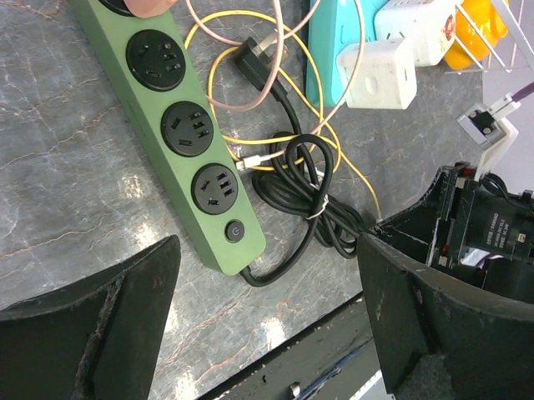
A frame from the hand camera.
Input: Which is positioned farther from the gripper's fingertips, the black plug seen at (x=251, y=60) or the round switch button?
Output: the black plug
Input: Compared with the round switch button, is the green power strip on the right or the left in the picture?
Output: left
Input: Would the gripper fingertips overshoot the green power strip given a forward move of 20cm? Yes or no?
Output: yes
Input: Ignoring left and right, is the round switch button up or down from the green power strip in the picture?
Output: down
